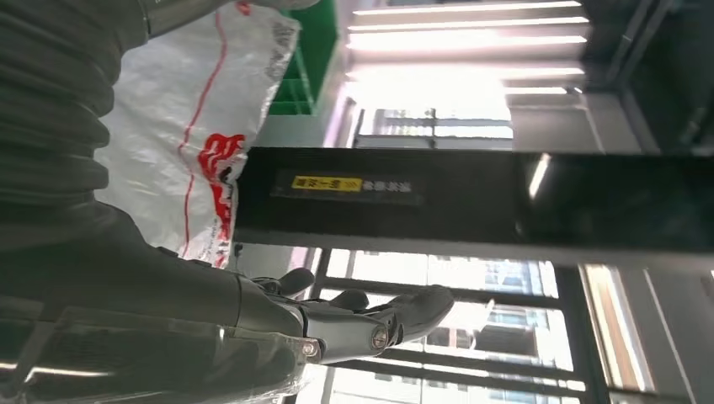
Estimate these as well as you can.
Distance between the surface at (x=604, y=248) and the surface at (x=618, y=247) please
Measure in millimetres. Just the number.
14
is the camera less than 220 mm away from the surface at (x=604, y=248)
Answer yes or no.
No
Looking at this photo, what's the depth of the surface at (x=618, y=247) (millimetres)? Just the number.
374
